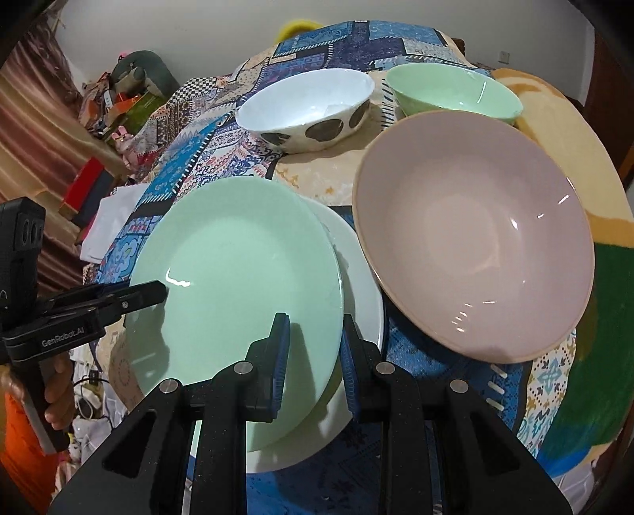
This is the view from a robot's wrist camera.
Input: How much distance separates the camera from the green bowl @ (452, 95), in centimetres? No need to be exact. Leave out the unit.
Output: 19
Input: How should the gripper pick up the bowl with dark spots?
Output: Grip it gently by the rim and keep it level as it's lifted.
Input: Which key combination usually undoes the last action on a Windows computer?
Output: Ctrl+Z
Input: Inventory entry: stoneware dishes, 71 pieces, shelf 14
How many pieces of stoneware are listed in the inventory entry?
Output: 71 pieces
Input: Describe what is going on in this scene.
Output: Several empty bowls and plates in pale green, white and pink are set out on a patterned patchwork cloth. Black gripper jaws reach in from the bottom, and a person in orange holds another black gripper at the left. Assorted items are piled up in the background beside a curtain.
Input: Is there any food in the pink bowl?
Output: No, it's empty.
